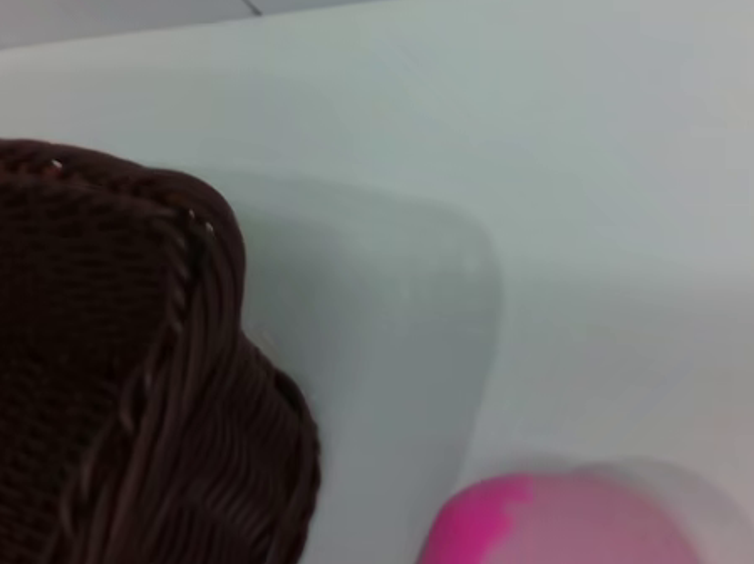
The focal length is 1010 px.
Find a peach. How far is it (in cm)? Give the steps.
Position in the image: (592, 551)
Edge pixels: (426, 545), (689, 545)
Size in pixels = 689 - 426 = 263 px
True size ≈ 5.7 cm
Distance = focal length · true size / size in pixels = 1010 · 5.7 / 263 = 21.9 cm
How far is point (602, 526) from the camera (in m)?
0.22
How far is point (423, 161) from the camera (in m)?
0.33
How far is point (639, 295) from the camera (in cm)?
26.8
